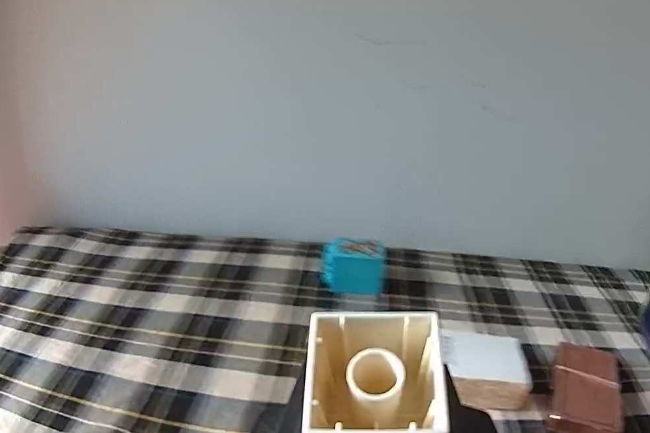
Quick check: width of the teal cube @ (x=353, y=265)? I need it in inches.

1.8 inches.

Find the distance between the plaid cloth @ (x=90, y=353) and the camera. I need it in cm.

20.7 centimetres.

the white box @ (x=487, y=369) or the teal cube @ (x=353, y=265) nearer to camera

The white box.

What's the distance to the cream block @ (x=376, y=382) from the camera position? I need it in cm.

10.5 centimetres.

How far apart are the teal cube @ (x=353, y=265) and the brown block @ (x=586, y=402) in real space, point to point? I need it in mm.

181 millimetres.

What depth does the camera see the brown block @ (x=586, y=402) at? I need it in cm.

19.2 centimetres.

